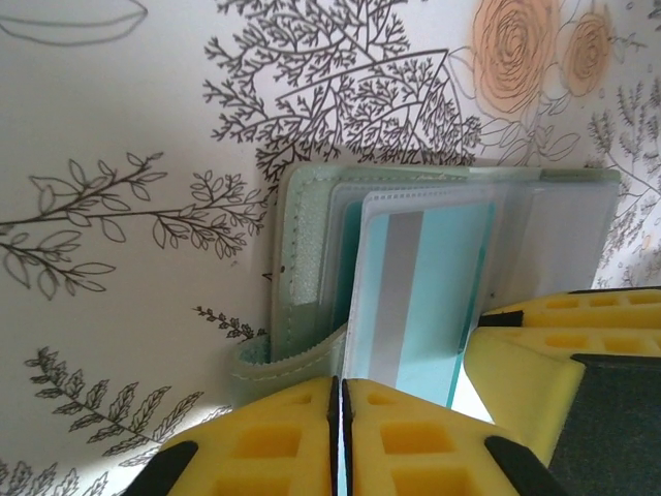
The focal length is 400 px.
Could you estimate how far point (x=9, y=184) is from the camera? Answer: 62 mm
What's the distance from my viewpoint to the teal card at (x=434, y=289)? Answer: 117 mm
Of point (x=368, y=306) and point (x=73, y=226), which lies nearer to the camera? Answer: Point (x=73, y=226)
